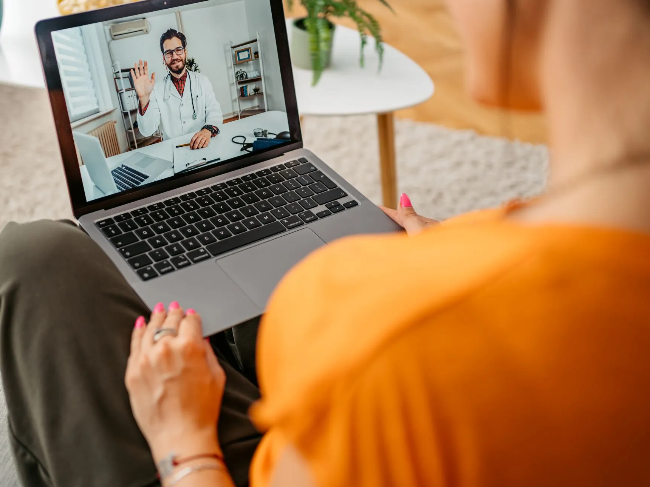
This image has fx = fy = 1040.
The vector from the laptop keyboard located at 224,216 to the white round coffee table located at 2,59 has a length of 560 mm.
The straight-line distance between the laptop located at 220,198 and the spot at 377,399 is 520 mm.
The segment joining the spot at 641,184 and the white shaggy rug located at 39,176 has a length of 1320 mm.
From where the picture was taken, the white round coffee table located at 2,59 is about 1569 mm away.
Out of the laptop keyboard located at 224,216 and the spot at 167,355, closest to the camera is the spot at 167,355.
